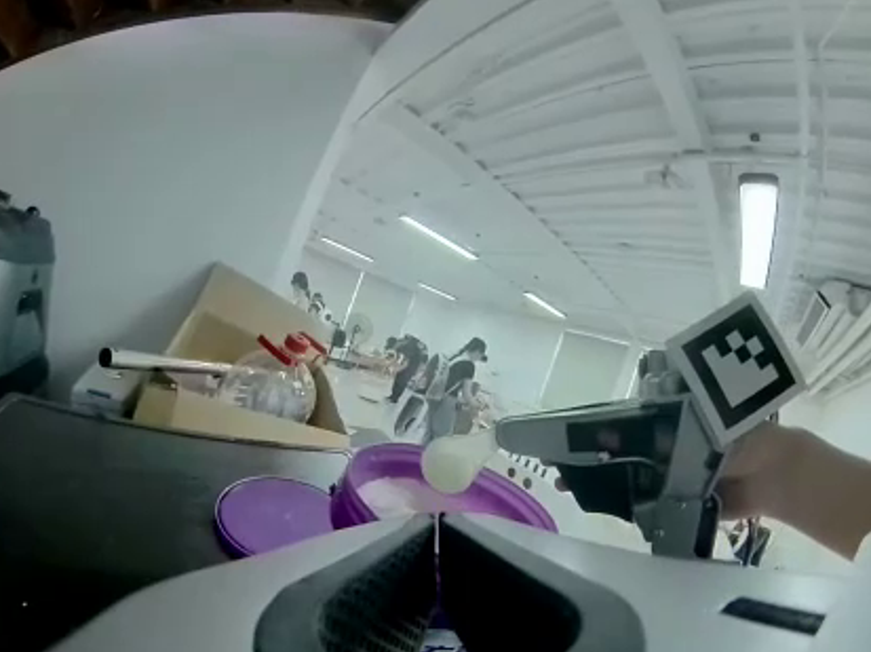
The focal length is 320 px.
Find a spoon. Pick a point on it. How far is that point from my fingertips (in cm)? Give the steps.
Where the fingertips would meet: at (455, 506), depth ≈ 11.0 cm
Spoon: at (454, 463), depth ≈ 24.8 cm
Ahead = object depth − fingertip depth = 24.8 − 11.0 = 13.8 cm
Right of the fingertips ≈ 0.9 cm
Down from the fingertips ≈ 2.9 cm
Total distance = √(ahead² + right² + down²) = √(13.8² + 0.9² + 2.9²) = 14.1 cm
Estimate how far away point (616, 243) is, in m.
2.776
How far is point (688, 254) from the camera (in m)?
2.321
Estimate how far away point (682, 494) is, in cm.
14.3
